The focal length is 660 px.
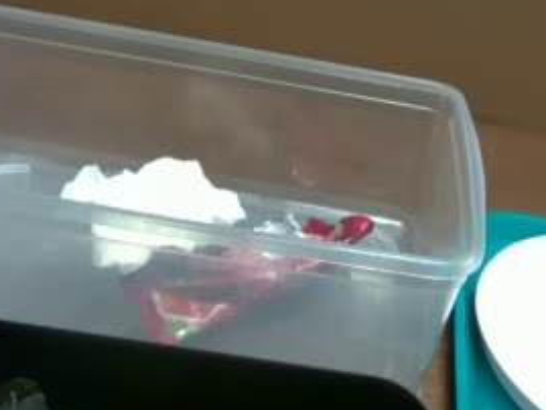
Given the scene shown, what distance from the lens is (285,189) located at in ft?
1.45

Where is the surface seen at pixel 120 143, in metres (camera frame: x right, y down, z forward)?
(-0.097, -0.041, 0.447)

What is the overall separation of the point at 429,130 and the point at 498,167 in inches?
6.52

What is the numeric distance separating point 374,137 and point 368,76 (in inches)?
1.54

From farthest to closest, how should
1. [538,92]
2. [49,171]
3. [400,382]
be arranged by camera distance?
1. [538,92]
2. [49,171]
3. [400,382]

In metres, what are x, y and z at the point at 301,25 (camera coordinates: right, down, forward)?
(0.027, -0.163, 0.595)

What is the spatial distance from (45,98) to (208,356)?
0.787 ft

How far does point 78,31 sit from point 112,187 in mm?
106

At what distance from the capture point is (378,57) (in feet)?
1.95

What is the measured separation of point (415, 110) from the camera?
1.264 feet

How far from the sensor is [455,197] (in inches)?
11.86

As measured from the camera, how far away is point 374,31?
58.3 cm

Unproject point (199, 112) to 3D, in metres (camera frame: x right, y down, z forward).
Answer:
(-0.044, -0.058, 0.423)

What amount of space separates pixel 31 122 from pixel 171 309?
0.23 m

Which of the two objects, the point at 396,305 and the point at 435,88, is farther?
the point at 435,88

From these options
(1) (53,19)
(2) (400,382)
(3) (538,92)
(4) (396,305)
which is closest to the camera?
(4) (396,305)

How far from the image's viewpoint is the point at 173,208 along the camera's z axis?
36.4cm

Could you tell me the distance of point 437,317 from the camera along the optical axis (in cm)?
25.6

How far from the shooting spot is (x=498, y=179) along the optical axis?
0.51m

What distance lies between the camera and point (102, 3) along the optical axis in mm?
627

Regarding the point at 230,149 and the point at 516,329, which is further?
the point at 230,149

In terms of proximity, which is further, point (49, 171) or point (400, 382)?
point (49, 171)

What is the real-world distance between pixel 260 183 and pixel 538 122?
0.999ft
